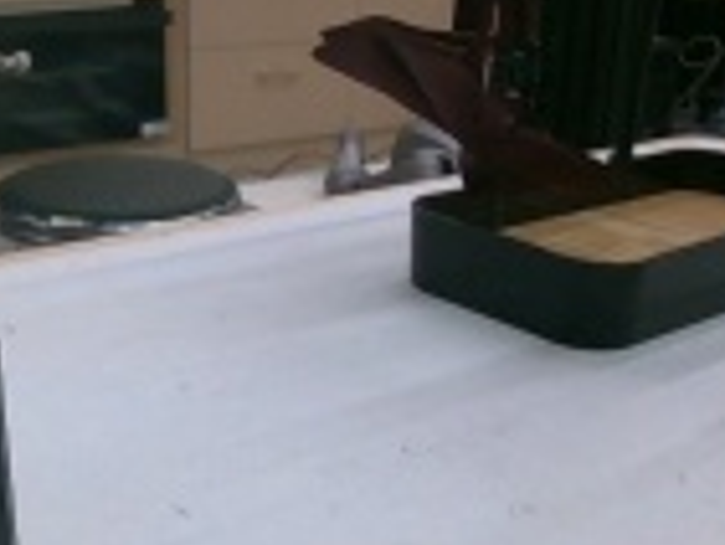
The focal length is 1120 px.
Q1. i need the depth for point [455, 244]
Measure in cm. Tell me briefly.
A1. About 39.7 centimeters.

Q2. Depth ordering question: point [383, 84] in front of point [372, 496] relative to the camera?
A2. nope

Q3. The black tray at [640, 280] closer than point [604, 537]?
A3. nope

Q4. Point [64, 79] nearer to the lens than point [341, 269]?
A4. nope

